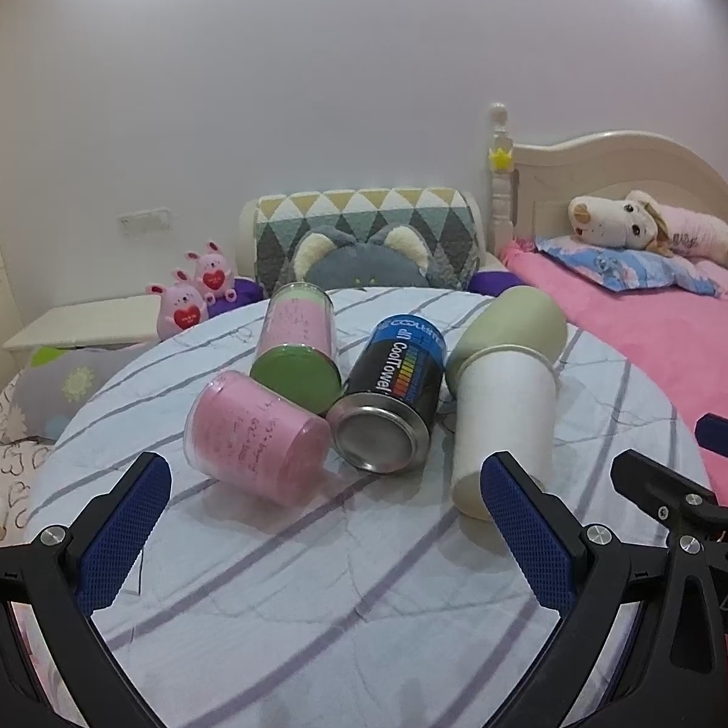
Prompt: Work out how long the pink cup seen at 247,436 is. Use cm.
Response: 8.5 centimetres

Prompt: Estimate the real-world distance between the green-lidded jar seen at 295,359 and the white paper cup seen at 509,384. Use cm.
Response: 14.2 centimetres

